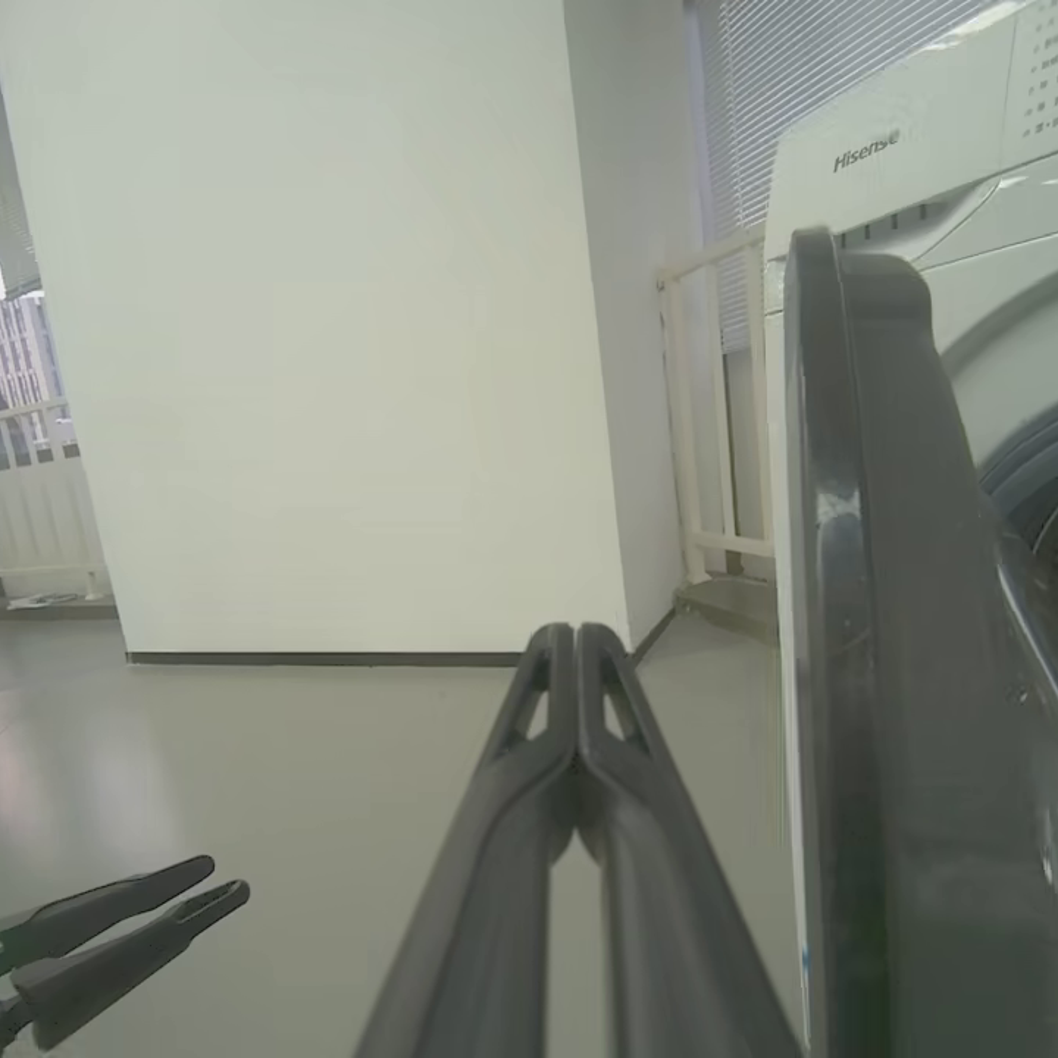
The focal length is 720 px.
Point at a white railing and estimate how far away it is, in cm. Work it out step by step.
Pixel: (714, 357)
Endpoints: (709, 247), (720, 572)
Apparent span = √((720 - 709)² + (572 - 247)²) = 325 px
True span ≈ 92.0 cm
Depth = focal length × true span / apparent span = 720 × 92.0 / 325 = 203.8 cm
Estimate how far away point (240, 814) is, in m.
1.461
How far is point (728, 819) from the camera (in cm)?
123.0
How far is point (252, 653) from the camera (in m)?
2.430
